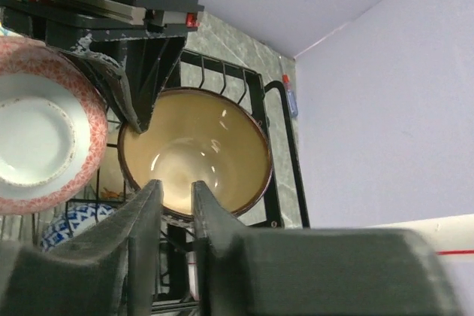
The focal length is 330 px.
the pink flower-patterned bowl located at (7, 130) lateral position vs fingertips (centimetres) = left by 9
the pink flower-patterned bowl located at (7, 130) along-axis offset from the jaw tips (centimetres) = 3
